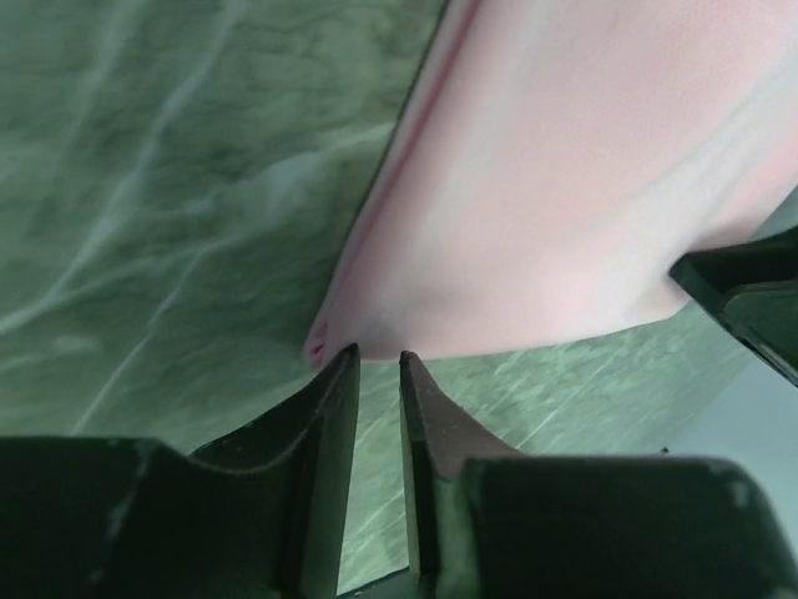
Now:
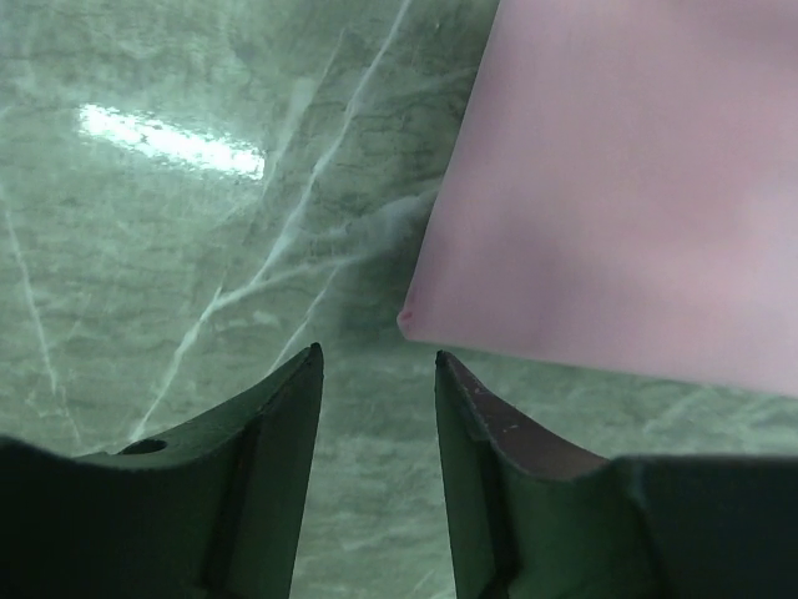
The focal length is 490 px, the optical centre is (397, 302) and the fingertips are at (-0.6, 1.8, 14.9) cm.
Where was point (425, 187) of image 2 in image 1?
[326, 141]
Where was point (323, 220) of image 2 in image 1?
[178, 189]
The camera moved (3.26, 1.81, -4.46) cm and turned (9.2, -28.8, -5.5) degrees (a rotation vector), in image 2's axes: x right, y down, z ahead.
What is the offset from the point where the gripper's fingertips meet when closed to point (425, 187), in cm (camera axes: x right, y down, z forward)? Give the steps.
Same point in image 1: (326, 141)
Lens distortion: small
Without the rotation = (326, 141) rotated by (-9.2, 28.8, 5.5) degrees = (592, 225)
Disparity in x = 592 - 425 = 167 px
Pixels from centre = 592 - 397 = 195 px
Depth = (focal length * move right - pixels from centre * move ahead) / disparity = (490 * 3.26 - 195 * (-4.46)) / 167 = (1597.4 - (-869.7)) / 167 = 2467.1 / 167 = 14.8 cm
Right of the camera = (x - centre x) * depth / focal length = (425 - 397) * 14.8 / 490 = 0.8 cm
Down from the camera = (y - centre y) * depth / focal length = (187 - 302) * 14.8 / 490 = -3.5 cm
Offset = (right, down, depth) - fingertips = (0.8, -3.5, 14.8) - (-0.6, 1.8, 14.9) = (1.4, -5.3, -0.1) cm
Would closing now pinch that exact spot? no
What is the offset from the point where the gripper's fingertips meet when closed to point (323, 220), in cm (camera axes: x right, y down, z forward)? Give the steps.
Same point in image 1: (178, 189)
Lens distortion: small
Without the rotation = (178, 189) rotated by (-9.2, 28.8, 5.5) degrees = (446, 270)
Disparity in x = 446 - 323 = 123 px
Pixels from centre = 446 - 397 = 49 px
Depth = (focal length * move right - pixels from centre * move ahead) / disparity = (490 * 3.26 - 49 * (-4.46)) / 123 = (1597.4 - (-218.54)) / 123 = 1815.94 / 123 = 14.8 cm
Right of the camera = (x - centre x) * depth / focal length = (323 - 397) * 14.8 / 490 = -2.2 cm
Down from the camera = (y - centre y) * depth / focal length = (220 - 302) * 14.8 / 490 = -2.5 cm
Offset = (right, down, depth) - fingertips = (-2.2, -2.5, 14.8) - (-0.6, 1.8, 14.9) = (-1.6, -4.3, -0.1) cm
Would closing now pinch that exact spot? no
